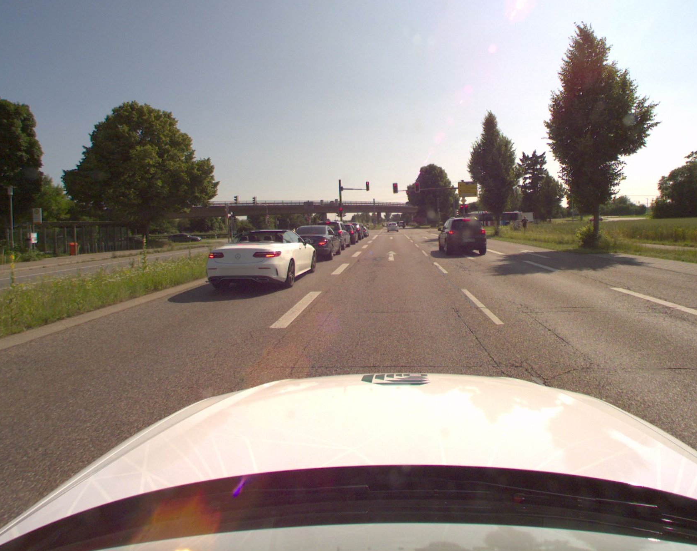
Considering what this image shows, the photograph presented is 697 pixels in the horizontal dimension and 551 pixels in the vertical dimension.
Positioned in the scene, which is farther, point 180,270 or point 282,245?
point 180,270

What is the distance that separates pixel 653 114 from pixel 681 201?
51.6 meters

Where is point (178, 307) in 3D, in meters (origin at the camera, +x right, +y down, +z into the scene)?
(-3.08, 0.54, 7.99)

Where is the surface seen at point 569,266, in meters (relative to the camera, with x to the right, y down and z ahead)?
(7.01, -0.25, 12.14)

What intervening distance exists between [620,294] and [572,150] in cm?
1521

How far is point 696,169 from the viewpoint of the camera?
53.5 metres

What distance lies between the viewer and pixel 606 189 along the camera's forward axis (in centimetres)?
1882

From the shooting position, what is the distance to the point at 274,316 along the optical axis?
270 inches

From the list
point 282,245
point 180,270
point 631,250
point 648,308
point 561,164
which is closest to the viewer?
point 648,308

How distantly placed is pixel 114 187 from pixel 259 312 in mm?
36960

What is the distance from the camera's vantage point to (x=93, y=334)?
632 centimetres

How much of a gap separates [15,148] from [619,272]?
4273 cm

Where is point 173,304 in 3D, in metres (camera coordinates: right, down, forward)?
(-3.27, 0.50, 8.24)

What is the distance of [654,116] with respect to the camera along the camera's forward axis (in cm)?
1659

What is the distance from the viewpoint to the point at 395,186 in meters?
51.8

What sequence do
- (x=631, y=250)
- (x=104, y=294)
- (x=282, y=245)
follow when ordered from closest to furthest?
(x=104, y=294)
(x=282, y=245)
(x=631, y=250)

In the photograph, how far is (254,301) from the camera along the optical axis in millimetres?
8249

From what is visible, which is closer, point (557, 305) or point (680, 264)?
point (557, 305)

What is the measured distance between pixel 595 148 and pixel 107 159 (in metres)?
40.6

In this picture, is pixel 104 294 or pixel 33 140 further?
pixel 33 140

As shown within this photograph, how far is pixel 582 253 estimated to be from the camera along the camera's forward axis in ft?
56.0

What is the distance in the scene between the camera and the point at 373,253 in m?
19.4

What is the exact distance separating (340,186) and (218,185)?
45.1ft
